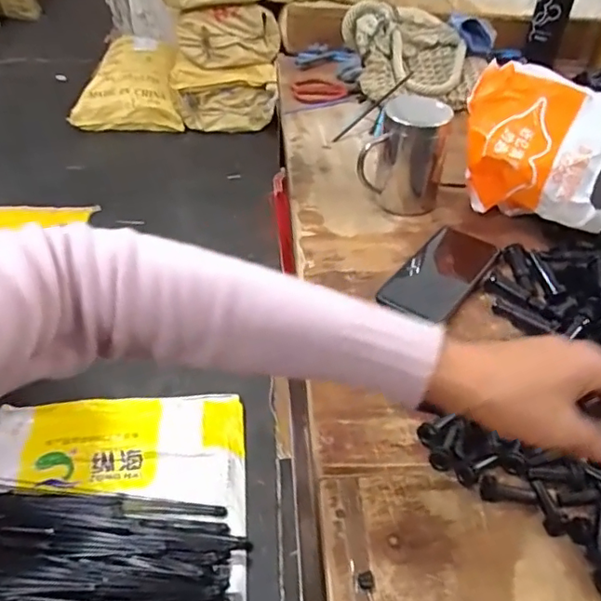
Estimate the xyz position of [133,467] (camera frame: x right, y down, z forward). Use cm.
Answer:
(-35.8, 35.9, 121.4)

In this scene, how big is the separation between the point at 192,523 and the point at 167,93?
1.748 m

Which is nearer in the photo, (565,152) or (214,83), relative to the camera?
(565,152)

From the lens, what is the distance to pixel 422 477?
417 millimetres

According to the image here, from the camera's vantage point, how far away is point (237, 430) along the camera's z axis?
4.187 ft

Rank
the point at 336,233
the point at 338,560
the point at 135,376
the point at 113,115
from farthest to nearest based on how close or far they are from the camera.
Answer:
the point at 113,115
the point at 135,376
the point at 336,233
the point at 338,560

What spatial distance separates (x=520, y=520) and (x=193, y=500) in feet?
2.922

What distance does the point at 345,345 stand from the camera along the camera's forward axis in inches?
12.35

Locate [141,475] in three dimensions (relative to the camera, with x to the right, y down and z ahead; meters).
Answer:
(-0.337, 0.373, 1.202)

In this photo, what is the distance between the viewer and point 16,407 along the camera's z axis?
128.5 cm

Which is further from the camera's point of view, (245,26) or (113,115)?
(113,115)

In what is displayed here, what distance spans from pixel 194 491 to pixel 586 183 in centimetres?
95.6

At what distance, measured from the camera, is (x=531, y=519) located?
395 mm

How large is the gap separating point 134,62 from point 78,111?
1.239ft

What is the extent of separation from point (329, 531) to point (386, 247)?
333 millimetres

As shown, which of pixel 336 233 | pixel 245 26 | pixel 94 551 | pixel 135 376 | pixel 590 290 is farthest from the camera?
pixel 245 26

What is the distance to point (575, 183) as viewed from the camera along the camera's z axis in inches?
22.24

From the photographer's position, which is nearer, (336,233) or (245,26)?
(336,233)

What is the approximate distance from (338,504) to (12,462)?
1045 mm

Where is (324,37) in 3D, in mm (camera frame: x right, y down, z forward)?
(45, -495, 1036)

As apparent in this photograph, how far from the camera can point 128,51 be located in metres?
2.437

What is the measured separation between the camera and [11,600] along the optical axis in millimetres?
951

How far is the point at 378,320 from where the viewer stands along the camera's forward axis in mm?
316
